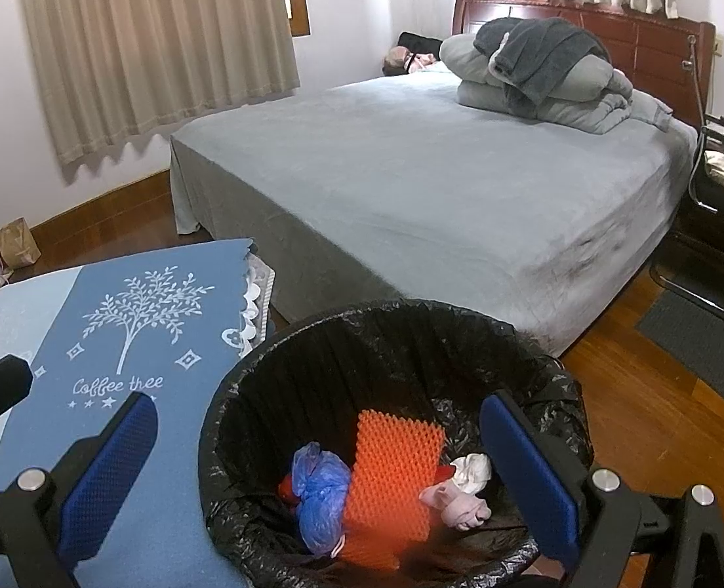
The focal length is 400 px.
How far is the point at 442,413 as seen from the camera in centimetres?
46.4

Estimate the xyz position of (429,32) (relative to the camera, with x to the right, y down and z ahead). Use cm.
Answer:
(56.3, -198.1, 257.3)

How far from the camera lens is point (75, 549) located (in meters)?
0.057

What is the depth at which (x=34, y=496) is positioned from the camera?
0.180 feet

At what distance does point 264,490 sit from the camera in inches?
14.12

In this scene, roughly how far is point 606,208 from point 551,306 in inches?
12.39

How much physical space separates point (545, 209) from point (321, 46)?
2.305m

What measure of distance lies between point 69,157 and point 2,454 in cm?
199.5

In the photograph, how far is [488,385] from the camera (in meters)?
0.423

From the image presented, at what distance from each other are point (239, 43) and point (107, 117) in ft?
2.867

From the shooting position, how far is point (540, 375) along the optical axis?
35.4 centimetres

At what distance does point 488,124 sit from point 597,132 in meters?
0.410

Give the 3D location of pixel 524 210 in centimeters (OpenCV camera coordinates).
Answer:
(32.2, -16.2, 73.4)

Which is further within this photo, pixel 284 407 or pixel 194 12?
pixel 194 12

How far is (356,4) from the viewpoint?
2338 millimetres

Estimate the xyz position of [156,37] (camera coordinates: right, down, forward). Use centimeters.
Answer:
(-107.9, -140.3, 164.4)

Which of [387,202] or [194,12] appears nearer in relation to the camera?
[387,202]

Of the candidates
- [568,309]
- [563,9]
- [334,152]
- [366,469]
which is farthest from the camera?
[563,9]

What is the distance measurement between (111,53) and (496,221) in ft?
6.891

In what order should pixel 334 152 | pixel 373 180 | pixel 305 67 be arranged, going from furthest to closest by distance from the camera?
pixel 305 67 → pixel 334 152 → pixel 373 180

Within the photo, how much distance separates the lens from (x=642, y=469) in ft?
2.334

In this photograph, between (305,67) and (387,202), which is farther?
(305,67)

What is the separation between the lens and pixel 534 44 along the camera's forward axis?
3.582 ft
